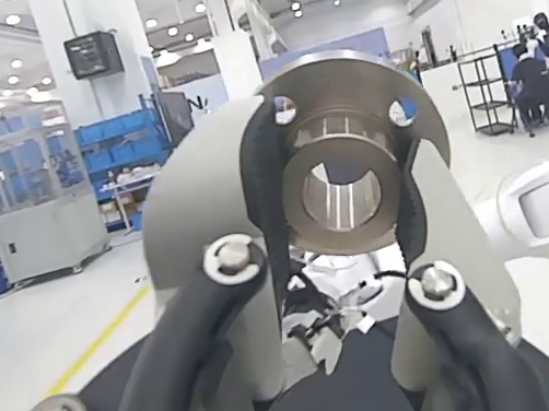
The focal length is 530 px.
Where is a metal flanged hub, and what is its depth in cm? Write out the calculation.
Pixel: (354, 114)
Edges: (343, 50), (379, 248)
Span in the image = √((379 − 343)² + (248 − 50)²) = 201 px
True span ≈ 5.2 cm
Distance from the camera = focal length × true span ÷ span in the image = 530 × 5.2 ÷ 201 = 13.7 cm
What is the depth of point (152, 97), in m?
6.151
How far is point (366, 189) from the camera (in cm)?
13.5
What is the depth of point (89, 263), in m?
6.215
